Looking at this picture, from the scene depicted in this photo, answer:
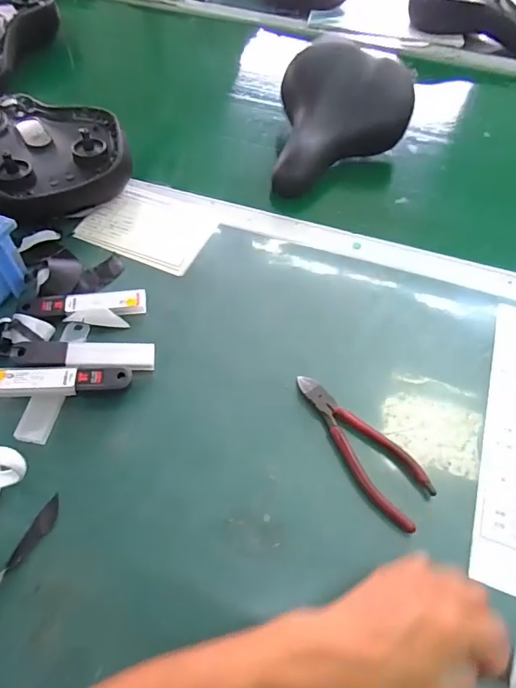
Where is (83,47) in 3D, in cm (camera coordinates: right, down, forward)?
(-35.7, -60.4, 94.7)

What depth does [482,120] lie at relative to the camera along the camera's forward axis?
103.8 cm

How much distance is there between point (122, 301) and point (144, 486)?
7.80 inches

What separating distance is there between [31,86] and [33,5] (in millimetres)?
143

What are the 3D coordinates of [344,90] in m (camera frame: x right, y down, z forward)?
(0.119, -0.347, 0.633)

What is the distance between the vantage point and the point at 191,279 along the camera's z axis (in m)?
0.52

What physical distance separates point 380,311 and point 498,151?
2.738ft

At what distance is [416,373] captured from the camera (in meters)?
0.47

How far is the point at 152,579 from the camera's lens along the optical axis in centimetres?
35.7

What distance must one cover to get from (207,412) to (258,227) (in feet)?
0.83

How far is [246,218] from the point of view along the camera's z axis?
58.2 centimetres

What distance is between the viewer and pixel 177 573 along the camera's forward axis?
1.181 ft

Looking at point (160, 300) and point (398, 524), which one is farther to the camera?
point (160, 300)

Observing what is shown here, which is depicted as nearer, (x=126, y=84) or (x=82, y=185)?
(x=82, y=185)

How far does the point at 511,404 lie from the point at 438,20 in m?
0.83

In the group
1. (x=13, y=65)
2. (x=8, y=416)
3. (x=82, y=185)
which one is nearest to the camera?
(x=8, y=416)

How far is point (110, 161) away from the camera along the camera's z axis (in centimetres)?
56.7

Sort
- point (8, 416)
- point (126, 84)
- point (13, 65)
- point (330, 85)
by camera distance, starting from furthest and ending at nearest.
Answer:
1. point (126, 84)
2. point (13, 65)
3. point (330, 85)
4. point (8, 416)

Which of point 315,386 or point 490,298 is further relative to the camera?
point 490,298

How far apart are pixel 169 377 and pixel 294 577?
20.8 cm

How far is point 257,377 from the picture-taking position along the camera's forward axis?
458 mm

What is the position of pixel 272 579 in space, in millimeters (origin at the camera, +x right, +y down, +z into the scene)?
(11, 185, 364)

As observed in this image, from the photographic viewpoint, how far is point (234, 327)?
48.9 cm
